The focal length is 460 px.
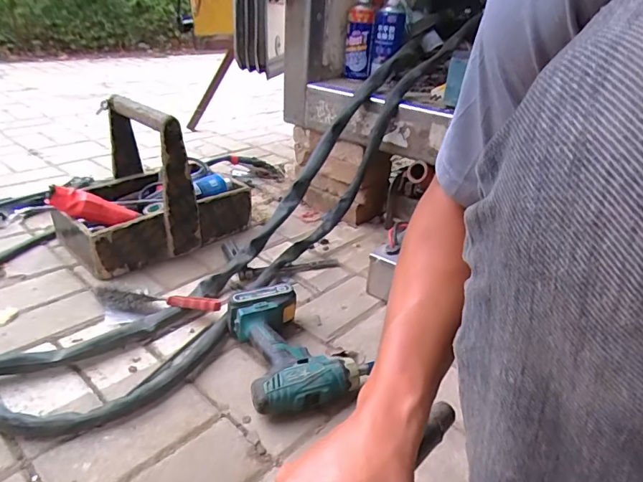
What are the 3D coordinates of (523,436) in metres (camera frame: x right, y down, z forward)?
(0.080, 0.078, 0.185)

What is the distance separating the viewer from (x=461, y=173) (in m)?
0.341

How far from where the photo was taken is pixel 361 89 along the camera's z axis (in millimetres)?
957

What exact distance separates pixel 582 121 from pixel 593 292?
0.052 meters

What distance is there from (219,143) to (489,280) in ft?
4.694

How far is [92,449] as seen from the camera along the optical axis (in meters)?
0.538

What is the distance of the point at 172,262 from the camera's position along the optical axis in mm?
913

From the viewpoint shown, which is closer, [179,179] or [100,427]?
[100,427]

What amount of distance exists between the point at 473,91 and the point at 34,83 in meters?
2.374

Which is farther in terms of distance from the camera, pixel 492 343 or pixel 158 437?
pixel 158 437

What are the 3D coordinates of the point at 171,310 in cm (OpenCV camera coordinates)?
(-24.2, 11.2, 75.1)

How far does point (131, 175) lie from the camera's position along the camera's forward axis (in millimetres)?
1004

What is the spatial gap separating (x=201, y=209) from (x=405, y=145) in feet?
1.405

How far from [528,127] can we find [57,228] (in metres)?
0.994

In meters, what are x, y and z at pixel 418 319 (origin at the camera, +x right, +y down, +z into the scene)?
(0.070, 0.057, 0.338)

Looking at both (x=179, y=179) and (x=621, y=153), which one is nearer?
(x=621, y=153)

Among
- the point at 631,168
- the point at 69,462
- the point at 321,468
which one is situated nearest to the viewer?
the point at 631,168

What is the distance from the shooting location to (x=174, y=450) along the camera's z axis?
1.802ft

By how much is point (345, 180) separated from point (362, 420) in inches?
32.67

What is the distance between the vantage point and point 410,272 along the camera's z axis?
0.366 meters

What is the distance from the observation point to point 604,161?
0.135 meters

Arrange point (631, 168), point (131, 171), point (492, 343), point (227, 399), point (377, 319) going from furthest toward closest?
1. point (131, 171)
2. point (377, 319)
3. point (227, 399)
4. point (492, 343)
5. point (631, 168)

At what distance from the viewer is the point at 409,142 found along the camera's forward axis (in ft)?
3.022
